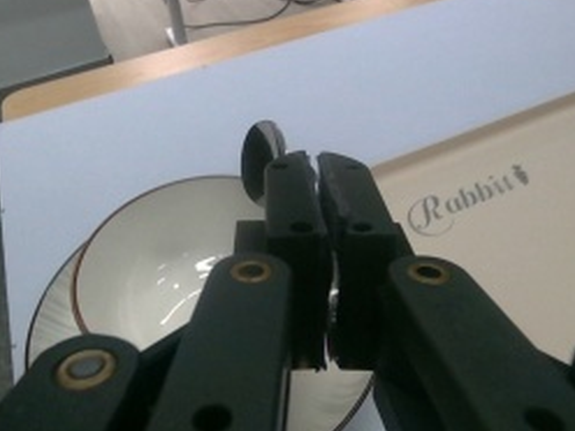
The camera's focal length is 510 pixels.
In this image, which is closer: the surface at x=492, y=38 or the bowl near x=158, y=267?
1) the surface at x=492, y=38
2) the bowl near x=158, y=267
2
How far off is the surface at x=193, y=184 from whoever took this picture?
1) 121 mm
2) 260 mm
2
Which of the surface at x=304, y=98 and the surface at x=418, y=304 is at the front, depth-wise?
1) the surface at x=304, y=98
2) the surface at x=418, y=304
2
What's the camera depth reading for the surface at x=566, y=297?
1) 562 mm
2) 74 mm
3) 286 mm
4) 145 mm
3
Along the viewing direction, how far away is the surface at x=444, y=269?
1) 79 mm
2) 40 mm
3) 21 mm
1
Tell me the distance from the viewpoint to the surface at x=300, y=327.
1) 190 mm
2) 400 mm
3) 90 mm
4) 842 mm
3
